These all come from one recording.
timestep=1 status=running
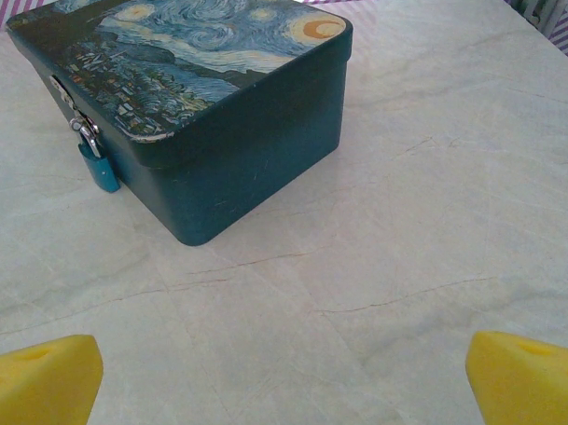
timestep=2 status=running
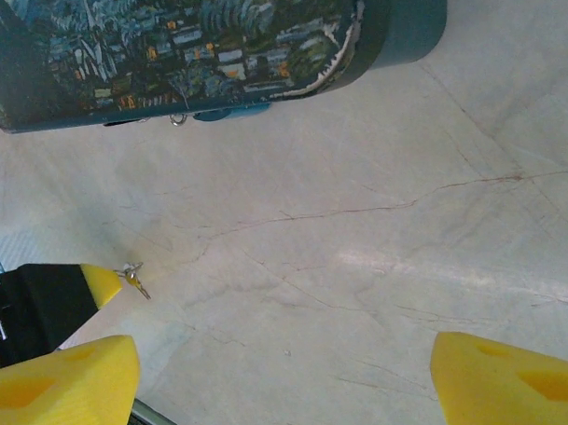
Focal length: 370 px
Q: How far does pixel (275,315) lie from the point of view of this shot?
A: around 21.8 cm
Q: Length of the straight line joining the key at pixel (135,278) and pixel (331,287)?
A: around 18.8 cm
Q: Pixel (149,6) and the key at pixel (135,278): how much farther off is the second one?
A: around 21.8 cm
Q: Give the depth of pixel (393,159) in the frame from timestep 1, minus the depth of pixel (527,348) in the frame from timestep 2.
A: 8.9 cm
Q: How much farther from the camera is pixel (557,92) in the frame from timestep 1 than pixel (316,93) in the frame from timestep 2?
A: 19.8 cm
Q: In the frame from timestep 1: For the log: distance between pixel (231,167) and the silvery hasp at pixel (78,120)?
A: around 9.1 cm
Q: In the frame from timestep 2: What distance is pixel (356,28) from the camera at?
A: around 6.1 cm
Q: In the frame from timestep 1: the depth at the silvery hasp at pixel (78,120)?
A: around 19.2 cm
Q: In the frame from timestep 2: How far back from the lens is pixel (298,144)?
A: around 16.4 cm
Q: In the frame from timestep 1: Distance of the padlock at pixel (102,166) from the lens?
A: around 20.9 cm
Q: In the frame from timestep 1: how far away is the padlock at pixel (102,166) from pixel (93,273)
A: around 6.3 cm
